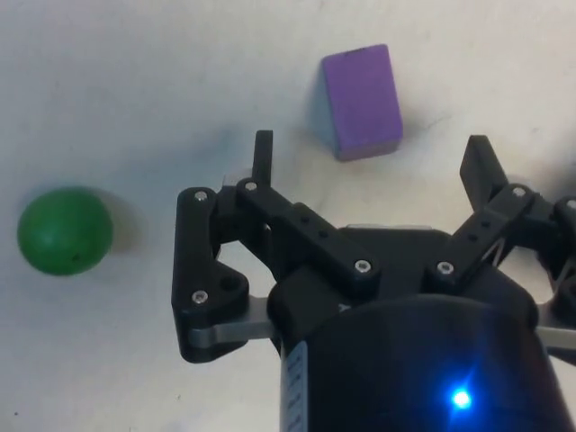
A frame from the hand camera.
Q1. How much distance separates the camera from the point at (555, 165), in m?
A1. 0.290

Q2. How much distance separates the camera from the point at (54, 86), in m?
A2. 0.251

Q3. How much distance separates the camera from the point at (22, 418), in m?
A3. 0.440

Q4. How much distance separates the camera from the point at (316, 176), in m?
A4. 0.289

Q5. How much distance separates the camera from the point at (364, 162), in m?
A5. 0.284

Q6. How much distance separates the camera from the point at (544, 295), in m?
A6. 0.359

